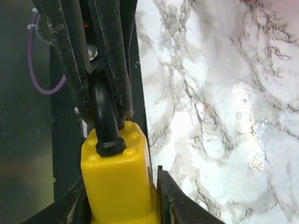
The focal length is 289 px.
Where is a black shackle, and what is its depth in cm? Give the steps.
Position in the image: (100, 108)
Edges: (90, 74), (113, 155)
Size in pixels = sqrt((113 - 90)**2 + (155 - 74)**2) = 84 px
Actual size ~ 2.9 cm
Distance = focal length * actual size / size in pixels = 289 * 2.9 / 84 = 10.0 cm
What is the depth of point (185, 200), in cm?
10.1
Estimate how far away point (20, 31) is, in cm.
54.7
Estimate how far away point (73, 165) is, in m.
0.454
